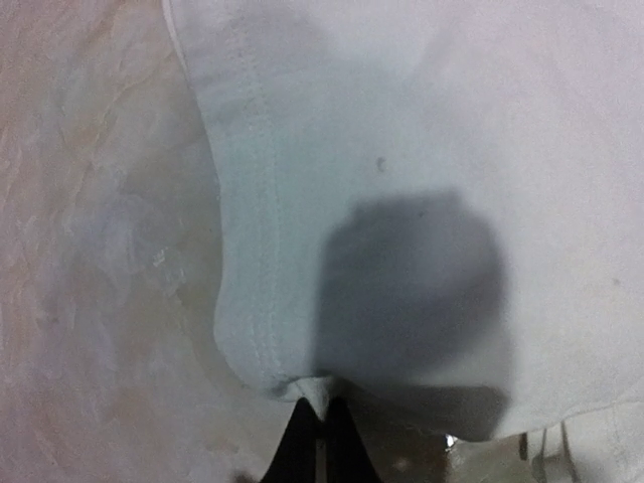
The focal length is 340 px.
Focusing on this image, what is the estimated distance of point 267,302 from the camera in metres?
0.101

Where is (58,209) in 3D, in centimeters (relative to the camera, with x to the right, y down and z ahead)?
(-10.9, -1.1, 11.4)

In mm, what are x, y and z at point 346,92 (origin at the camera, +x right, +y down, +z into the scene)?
(9, -46, 102)

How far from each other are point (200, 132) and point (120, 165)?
0.035 m

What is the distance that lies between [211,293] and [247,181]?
0.119ft

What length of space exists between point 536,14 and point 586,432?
0.156 metres

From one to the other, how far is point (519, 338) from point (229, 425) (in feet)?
0.314

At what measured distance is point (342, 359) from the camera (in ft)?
0.322

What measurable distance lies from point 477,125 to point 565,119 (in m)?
0.035

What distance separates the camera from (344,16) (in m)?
0.103

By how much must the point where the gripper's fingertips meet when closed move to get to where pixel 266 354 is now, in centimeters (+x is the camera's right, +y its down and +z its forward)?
(-1.7, -1.7, 0.6)

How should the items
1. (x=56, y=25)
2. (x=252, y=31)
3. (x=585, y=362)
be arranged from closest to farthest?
(x=585, y=362) < (x=252, y=31) < (x=56, y=25)

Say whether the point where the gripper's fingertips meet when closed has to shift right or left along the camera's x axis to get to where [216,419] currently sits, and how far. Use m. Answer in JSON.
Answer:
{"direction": "left", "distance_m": 0.034}

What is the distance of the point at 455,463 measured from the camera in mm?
88

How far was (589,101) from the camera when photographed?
3.56 inches

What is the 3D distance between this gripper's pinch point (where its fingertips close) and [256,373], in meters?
0.023

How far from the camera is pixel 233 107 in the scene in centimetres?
10.2

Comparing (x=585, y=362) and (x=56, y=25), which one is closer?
(x=585, y=362)

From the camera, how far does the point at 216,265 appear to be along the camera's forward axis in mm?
103

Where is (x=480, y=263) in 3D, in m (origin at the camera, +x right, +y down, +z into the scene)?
(0.047, 0.008, 0.093)

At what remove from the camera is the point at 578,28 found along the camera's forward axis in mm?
92

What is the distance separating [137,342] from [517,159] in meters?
0.140

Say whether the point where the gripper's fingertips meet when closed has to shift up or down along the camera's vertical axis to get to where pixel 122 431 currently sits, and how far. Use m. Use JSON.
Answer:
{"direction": "down", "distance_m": 0.023}

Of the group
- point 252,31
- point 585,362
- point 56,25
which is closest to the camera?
point 585,362

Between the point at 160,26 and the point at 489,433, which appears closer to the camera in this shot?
the point at 489,433

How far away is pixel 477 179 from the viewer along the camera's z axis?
0.094 metres
